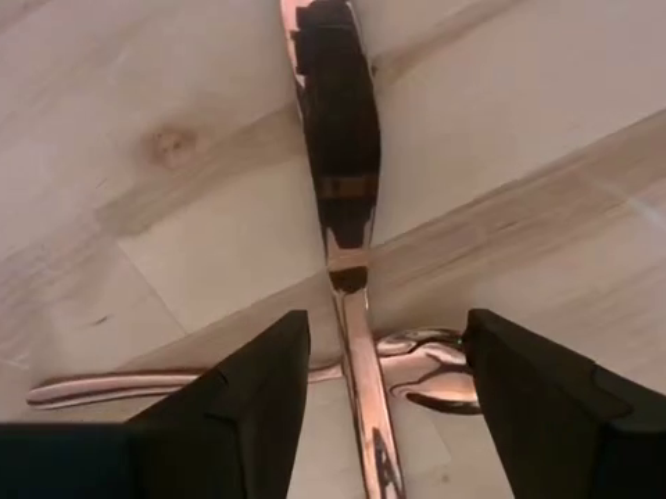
Is the separation between the knife at (332,69) and the tool tip below 4cm? Reply YES or NO.
Answer:
NO
